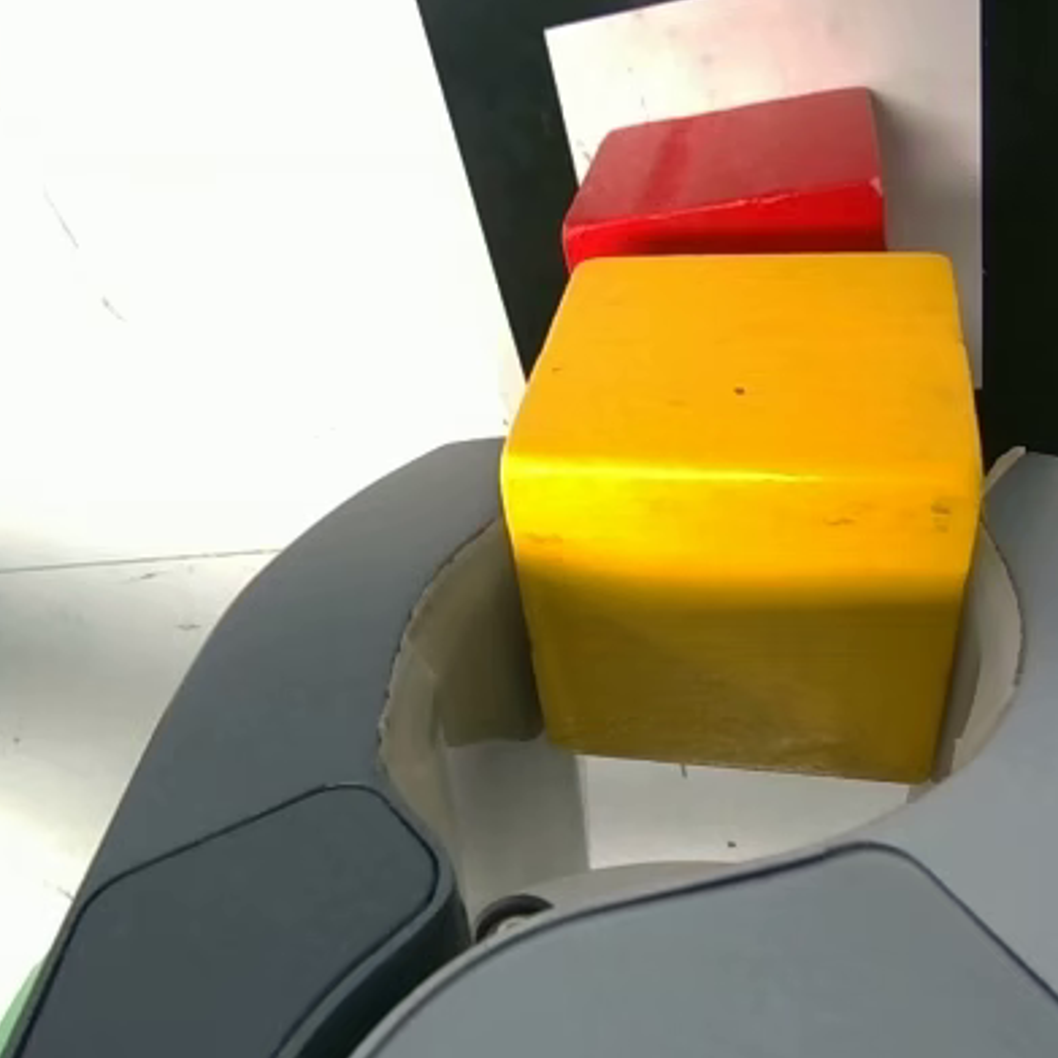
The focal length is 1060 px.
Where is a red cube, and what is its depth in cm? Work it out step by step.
Position in the image: (729, 177)
Edge pixels: (578, 191), (880, 167)
Size in pixels = sqrt((880 - 578)^2 + (191 - 167)^2) = 303 px
Physical size: about 3.9 cm
Distance from the camera = focal length * physical size / size in pixels = 1060 * 3.9 / 303 = 13.6 cm
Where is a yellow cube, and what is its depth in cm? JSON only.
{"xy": [745, 504], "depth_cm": 9.0}
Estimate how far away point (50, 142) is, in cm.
18.3
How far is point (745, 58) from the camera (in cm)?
15.5
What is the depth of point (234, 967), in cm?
6.5
